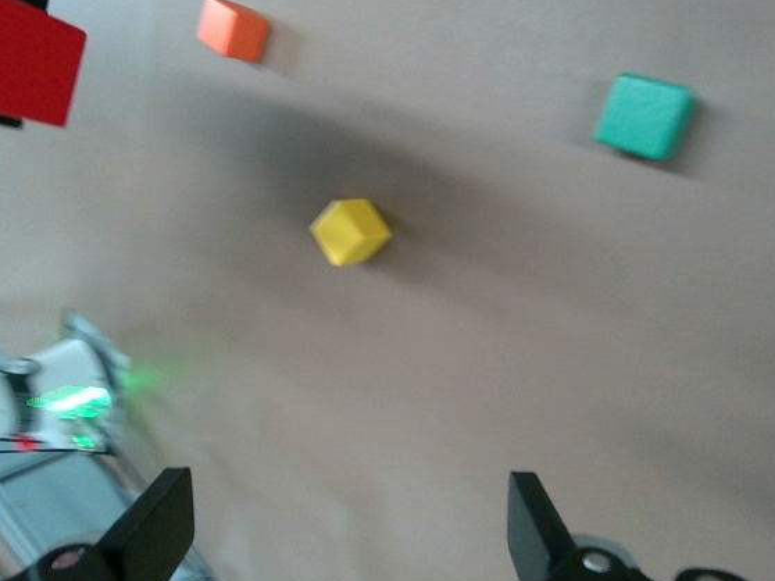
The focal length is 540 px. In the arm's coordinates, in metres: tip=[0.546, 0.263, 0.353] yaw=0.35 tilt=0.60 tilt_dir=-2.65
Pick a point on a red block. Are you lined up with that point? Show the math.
Red block: pixel (9, 49)
Where the gripper would land, going straight down: (612, 289)
Offset right in the image ≈ -0.212 m
Offset up in the image ≈ 0.154 m
Image right, in the arm's axes = (cos(yaw), sin(yaw)) = (cos(0.35), sin(0.35)) = (0.939, 0.343)
Image up, in the arm's axes = (-sin(yaw), cos(yaw)) = (-0.343, 0.939)
Move = offset right × image right + offset up × image up = -0.212 × (0.939, 0.343) + 0.154 × (-0.343, 0.939) = (-0.252, 0.072) m
Goal = tip + move = (0.546, 0.263) + (-0.252, 0.072) = (0.294, 0.335) m
Distance to move = √((-0.252)² + 0.072²) = 0.262 m
Lined up (within 0.02 m)? 0.262 ≥ 0.02, so no
